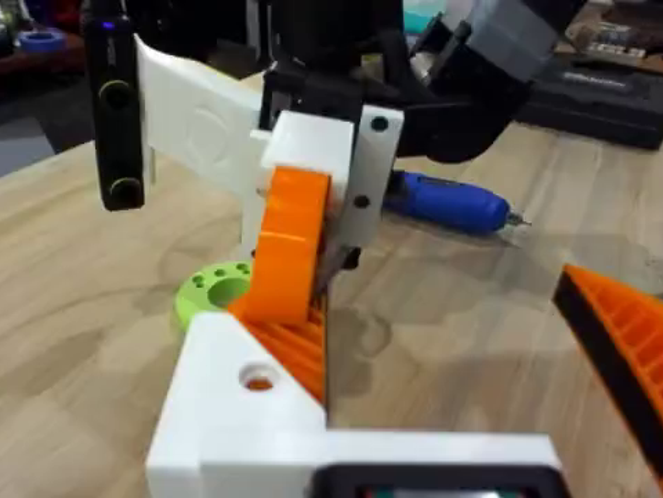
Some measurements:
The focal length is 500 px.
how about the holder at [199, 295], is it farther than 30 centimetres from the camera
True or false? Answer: true
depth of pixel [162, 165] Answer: 62 centimetres
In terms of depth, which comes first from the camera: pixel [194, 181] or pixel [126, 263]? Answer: pixel [126, 263]
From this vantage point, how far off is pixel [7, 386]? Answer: 34 centimetres
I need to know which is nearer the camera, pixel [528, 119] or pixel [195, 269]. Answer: pixel [195, 269]
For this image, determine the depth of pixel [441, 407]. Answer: 34 centimetres
